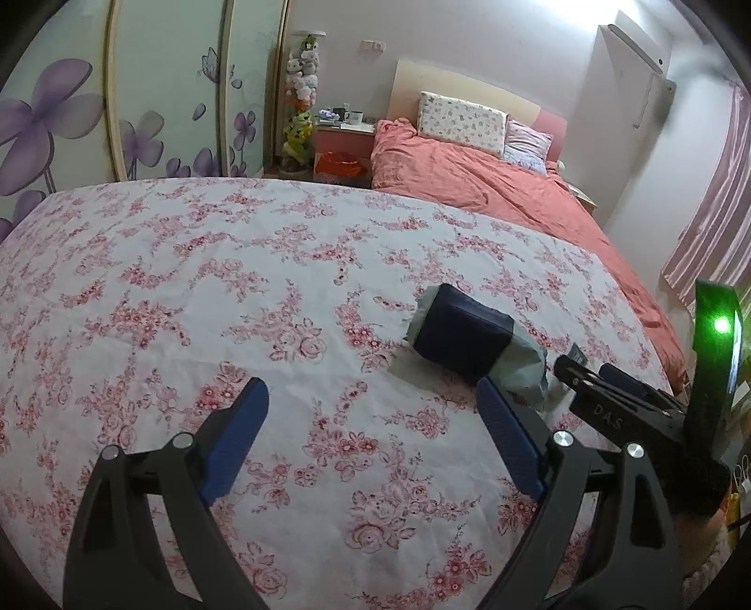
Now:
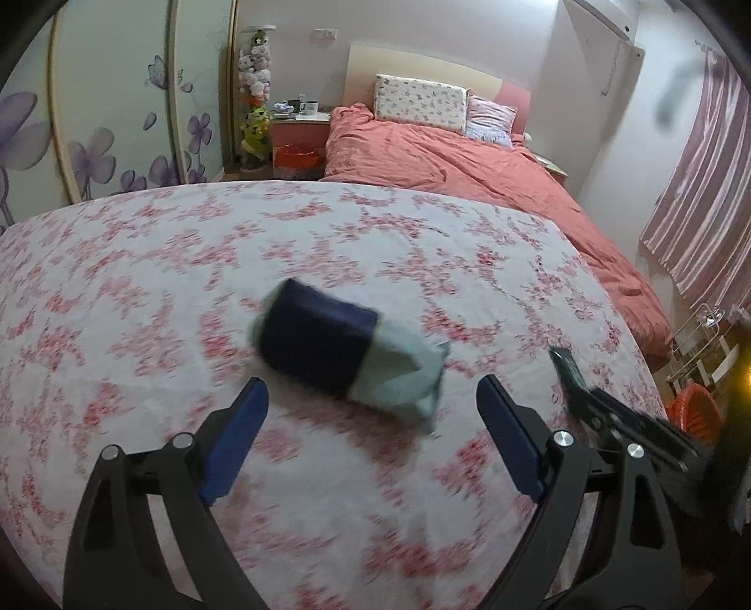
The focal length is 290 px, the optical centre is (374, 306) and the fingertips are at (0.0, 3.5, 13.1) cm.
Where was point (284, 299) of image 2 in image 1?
[440, 299]
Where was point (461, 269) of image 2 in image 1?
[538, 290]
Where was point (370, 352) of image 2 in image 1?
[509, 346]
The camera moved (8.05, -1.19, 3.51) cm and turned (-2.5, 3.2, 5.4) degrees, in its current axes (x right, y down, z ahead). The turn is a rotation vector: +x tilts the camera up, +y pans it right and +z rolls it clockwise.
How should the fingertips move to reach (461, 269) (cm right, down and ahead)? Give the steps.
Match in image 1: (538, 290)
Lens distortion: too large to triangulate
Depth ~ 25.1 cm
Right of the camera ~ 7.8 cm
Down from the camera ~ -3.3 cm
From the fingertips = (right, down, depth) - fingertips = (7.8, -3.3, 25.1) - (0.0, 3.5, 13.1) = (7.8, -6.8, 12.0) cm
Would the fingertips close on that exact spot? no
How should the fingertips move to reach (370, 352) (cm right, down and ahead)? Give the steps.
Match in image 1: (509, 346)
Lens distortion: too large to triangulate
Depth ~ 14.0 cm
Right of the camera = (x - centre x) * depth / focal length = (370 - 374) * 14.0 / 290 = -0.2 cm
Down from the camera = (y - centre y) * depth / focal length = (352 - 306) * 14.0 / 290 = 2.2 cm
From the fingertips = (right, down, depth) - fingertips = (-0.2, 2.2, 14.0) - (0.0, 3.5, 13.1) = (-0.2, -1.3, 0.9) cm
Would the fingertips close on that exact spot? maybe
